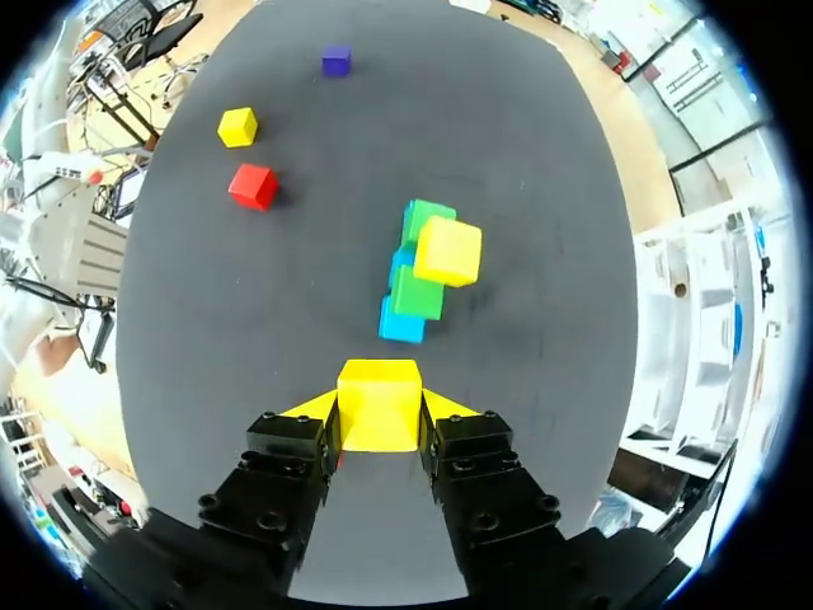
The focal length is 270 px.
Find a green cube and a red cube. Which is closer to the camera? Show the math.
Green cube: at (416, 298), depth ≈ 16.5 cm
Red cube: at (255, 184), depth ≈ 18.6 cm
Compare the depths: 16.5 < 18.6
Closer to the camera: green cube
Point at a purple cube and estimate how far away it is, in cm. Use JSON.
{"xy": [334, 69], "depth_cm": 22.6}
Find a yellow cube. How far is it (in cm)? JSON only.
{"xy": [450, 244], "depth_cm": 13.7}
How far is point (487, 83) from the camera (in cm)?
25.6
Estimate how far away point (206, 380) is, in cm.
19.6
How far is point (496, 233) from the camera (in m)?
0.24
